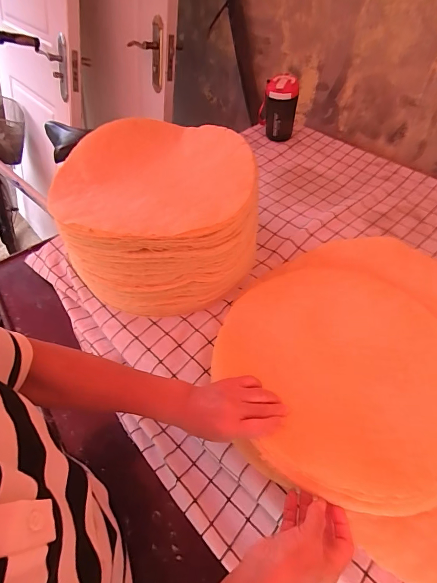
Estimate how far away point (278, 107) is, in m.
0.856
